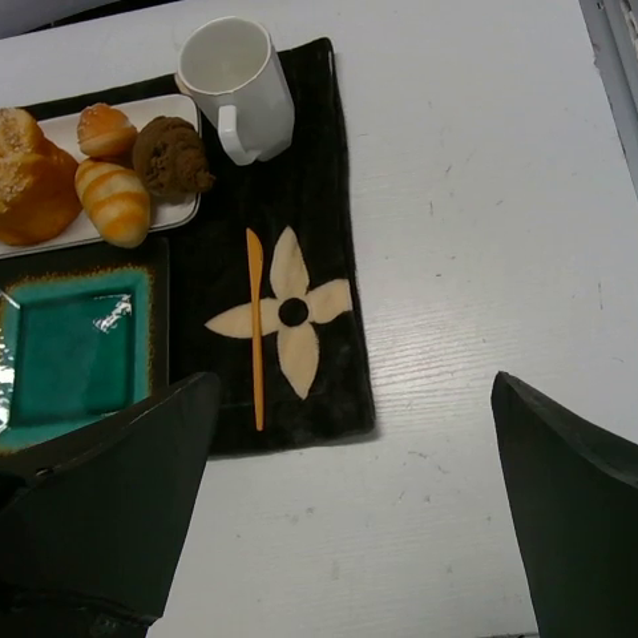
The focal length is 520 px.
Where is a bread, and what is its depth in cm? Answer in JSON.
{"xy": [114, 198], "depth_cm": 46.6}
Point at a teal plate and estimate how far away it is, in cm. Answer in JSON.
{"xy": [64, 348], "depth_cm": 49.2}
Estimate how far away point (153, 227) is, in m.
0.489
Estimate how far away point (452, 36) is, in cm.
54.9
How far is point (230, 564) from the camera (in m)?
0.434
